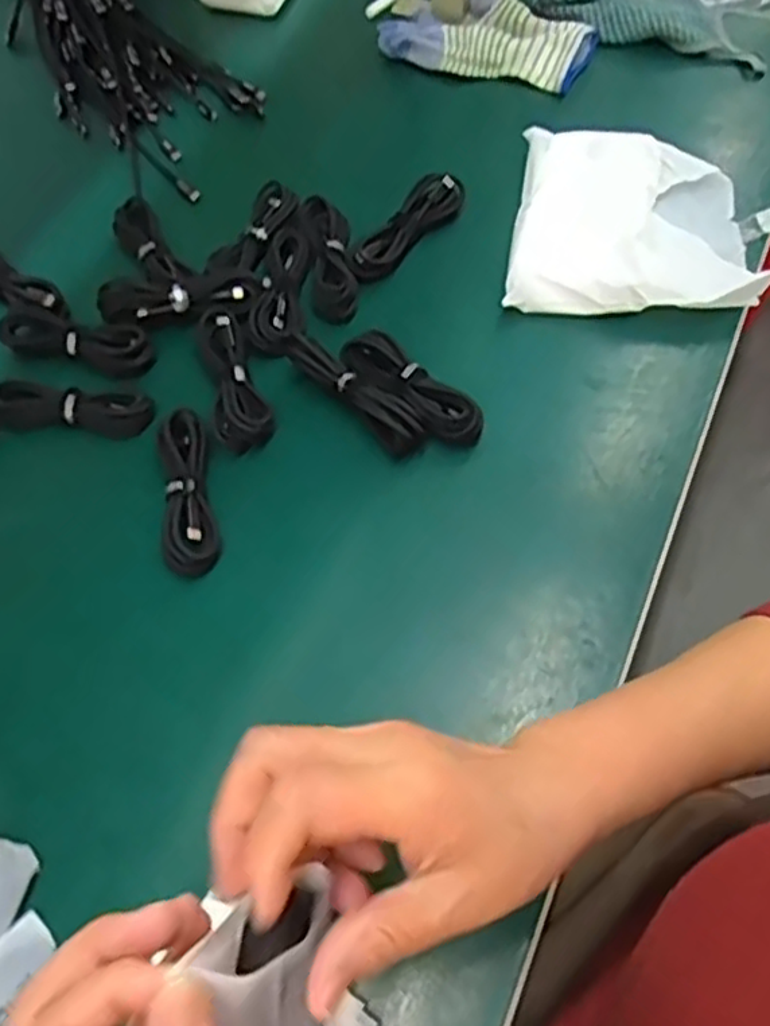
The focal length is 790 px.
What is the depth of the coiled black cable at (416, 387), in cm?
50.8
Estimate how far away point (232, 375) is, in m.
0.511
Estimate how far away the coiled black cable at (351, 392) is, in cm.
49.8
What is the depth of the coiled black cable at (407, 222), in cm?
58.0
